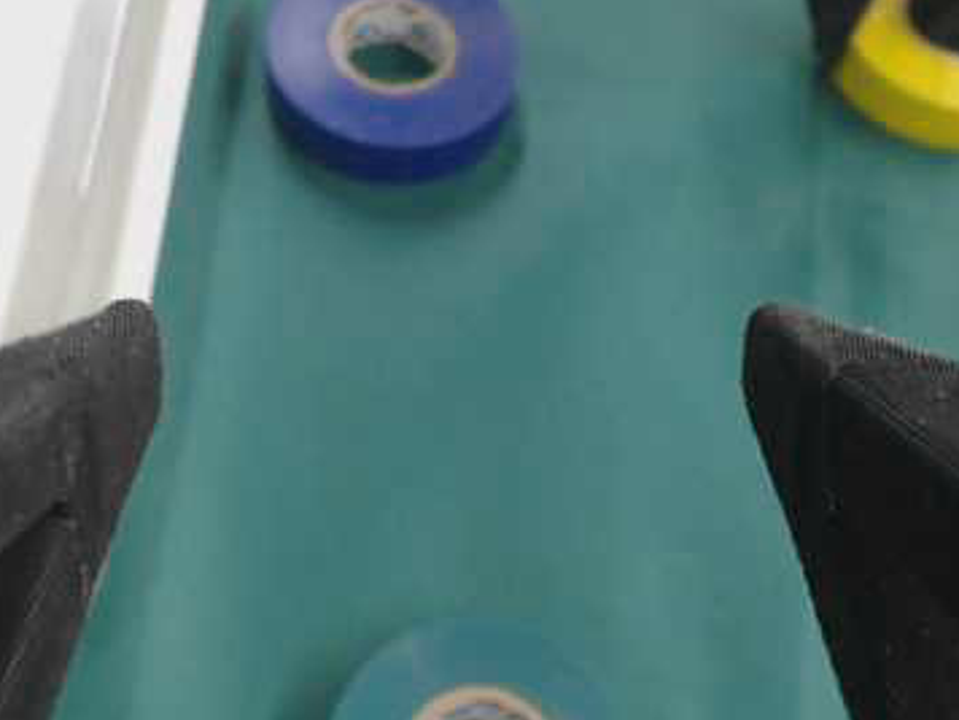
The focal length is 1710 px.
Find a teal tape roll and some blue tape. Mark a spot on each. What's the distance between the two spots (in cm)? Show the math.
Teal tape roll: pixel (445, 678), depth ≈ 39.9 cm
Blue tape: pixel (362, 130), depth ≈ 47.7 cm
Gap across the image ≈ 13.6 cm
Depth gap = 47.7 − 39.9 = 7.8 cm
Total distance = √(gap across the image² + depth gap²) = √(13.6² + 7.8²) = 15.7 cm
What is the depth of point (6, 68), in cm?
49.6
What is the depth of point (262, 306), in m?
0.466
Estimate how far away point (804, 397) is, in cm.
14.6
